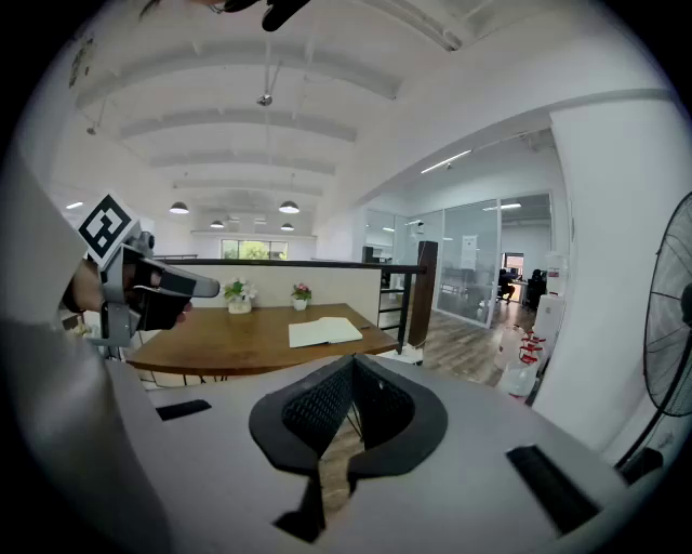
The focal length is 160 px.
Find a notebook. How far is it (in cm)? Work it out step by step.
Pixel: (324, 332)
Opposite edges: (289, 334), (354, 327)
Span in pixels = sqrt((354 - 289)^2 + (334 - 327)^2) = 65 px
Actual span: about 28.1 cm
Depth = focal length * actual span / span in pixels = 160 * 28.1 / 65 = 69.2 cm
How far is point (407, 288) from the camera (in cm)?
148.3
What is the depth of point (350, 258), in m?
3.81
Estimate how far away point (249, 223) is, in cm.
512.6
